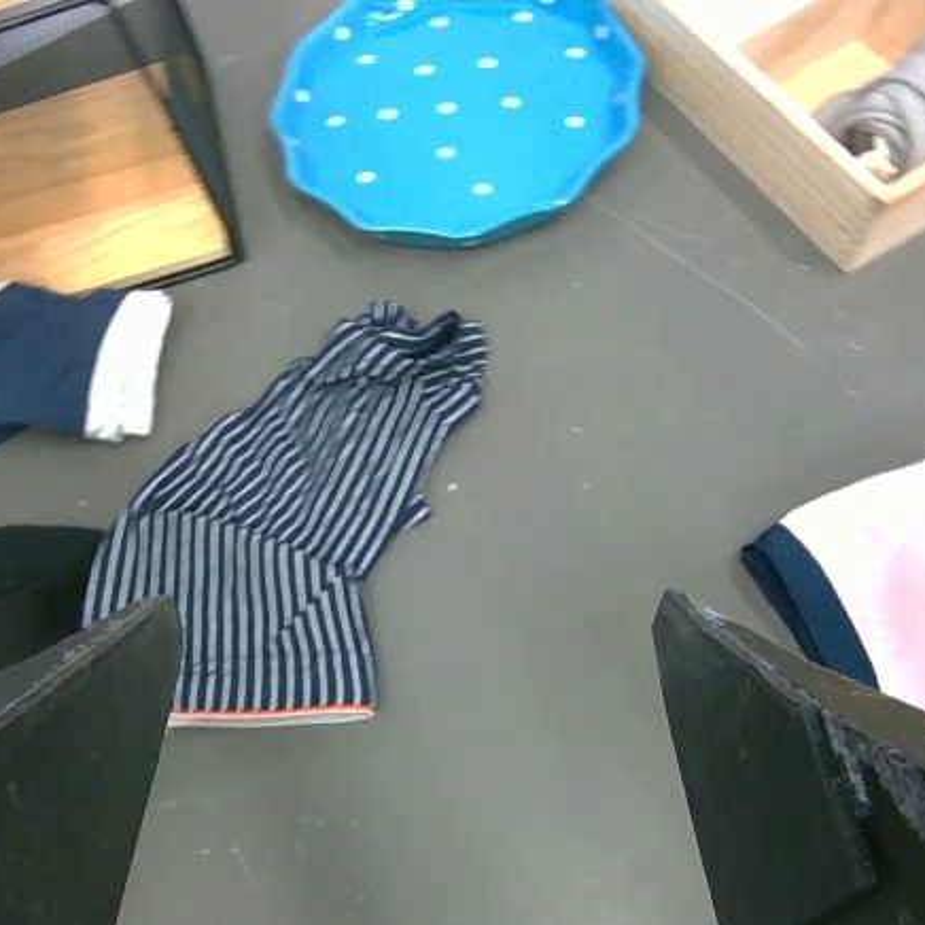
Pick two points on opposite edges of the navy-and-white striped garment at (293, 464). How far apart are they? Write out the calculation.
Actual size ≈ 18.8 cm
Edges: (203, 723), (343, 321)
Apparent size = √((343 − 203)² + (723 − 321)²) = 426 px
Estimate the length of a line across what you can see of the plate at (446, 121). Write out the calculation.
Actual size ≈ 19.3 cm
Edges: (272, 123), (637, 123)
Apparent size = 637 − 272 = 365 px
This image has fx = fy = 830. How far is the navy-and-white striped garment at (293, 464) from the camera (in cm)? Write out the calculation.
Depth = focal length × actual size / apparent size = 830 × 18.8 / 426 = 36.6 cm
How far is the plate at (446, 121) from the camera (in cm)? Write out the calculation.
Depth = focal length × actual size / apparent size = 830 × 19.3 / 365 = 43.9 cm
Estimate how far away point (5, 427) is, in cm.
41.6
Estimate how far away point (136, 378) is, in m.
0.41
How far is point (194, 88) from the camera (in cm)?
45.3
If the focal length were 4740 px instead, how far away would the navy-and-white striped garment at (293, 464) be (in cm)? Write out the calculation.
Depth = focal length × actual size / apparent size = 4740 × 18.8 / 426 = 209.2 cm
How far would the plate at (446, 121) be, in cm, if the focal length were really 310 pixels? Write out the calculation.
Depth = focal length × actual size / apparent size = 310 × 19.3 / 365 = 16.4 cm
